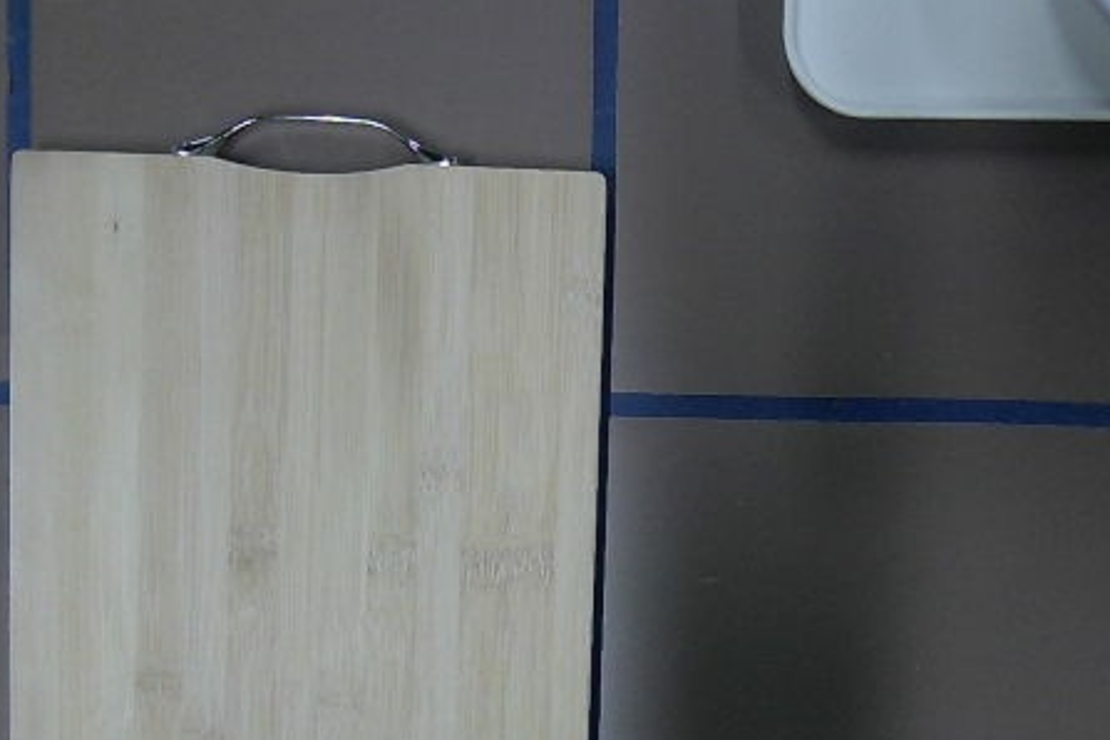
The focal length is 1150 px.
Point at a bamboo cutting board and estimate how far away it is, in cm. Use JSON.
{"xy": [306, 552], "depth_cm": 47.0}
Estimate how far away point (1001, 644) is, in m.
0.492
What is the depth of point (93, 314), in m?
0.463
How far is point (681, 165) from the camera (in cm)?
47.6
